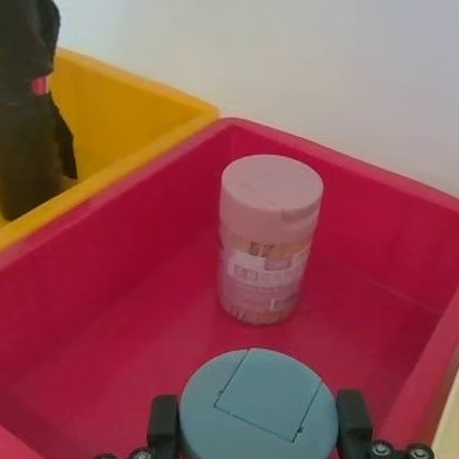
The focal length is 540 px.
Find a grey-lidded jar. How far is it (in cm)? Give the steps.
Location: (251, 429)
Edges: (181, 431), (337, 431)
Apparent size = 337 - 181 = 156 px
True size: about 4.8 cm
Depth = focal length * true size / apparent size = 540 * 4.8 / 156 = 16.6 cm
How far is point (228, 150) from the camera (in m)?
0.331
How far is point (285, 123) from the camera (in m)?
0.429
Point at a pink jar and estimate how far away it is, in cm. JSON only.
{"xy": [267, 239], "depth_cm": 25.4}
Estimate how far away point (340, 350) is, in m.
0.293
